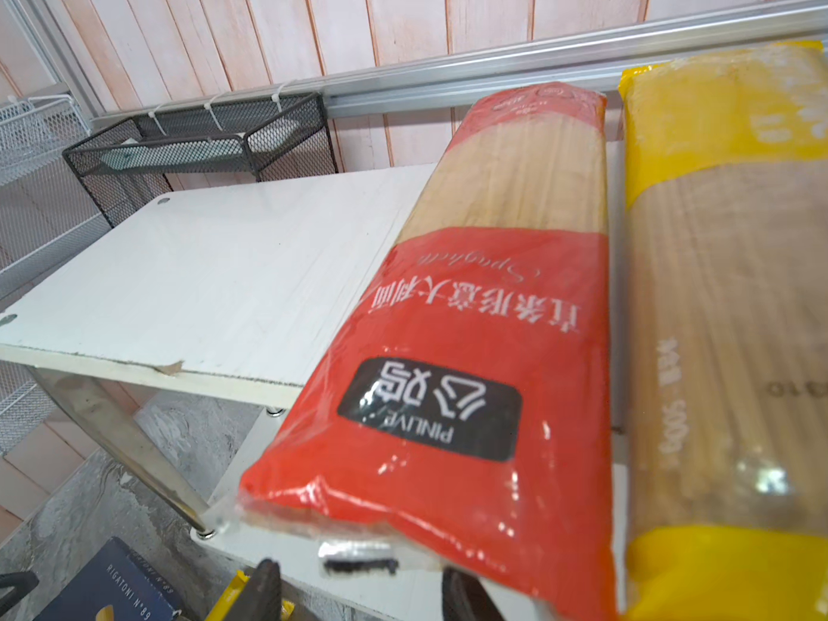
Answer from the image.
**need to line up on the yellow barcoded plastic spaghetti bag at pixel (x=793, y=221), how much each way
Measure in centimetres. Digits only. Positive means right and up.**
[12.1, 6.8]

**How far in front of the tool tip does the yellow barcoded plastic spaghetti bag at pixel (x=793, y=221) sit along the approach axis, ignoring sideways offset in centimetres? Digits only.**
5.0

